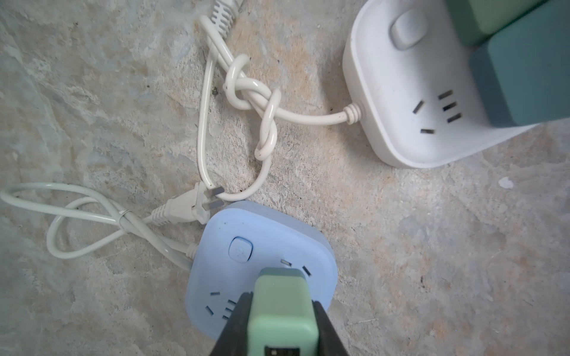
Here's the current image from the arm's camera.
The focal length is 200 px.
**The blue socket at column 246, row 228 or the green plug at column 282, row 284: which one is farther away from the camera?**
The blue socket.

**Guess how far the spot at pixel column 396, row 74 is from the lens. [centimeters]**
11.0cm.

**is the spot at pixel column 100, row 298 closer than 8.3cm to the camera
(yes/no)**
No.

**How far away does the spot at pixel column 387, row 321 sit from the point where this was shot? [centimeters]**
15.8cm.

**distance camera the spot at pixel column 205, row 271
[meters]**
0.143m.

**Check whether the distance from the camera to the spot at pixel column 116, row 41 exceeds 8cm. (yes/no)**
Yes.

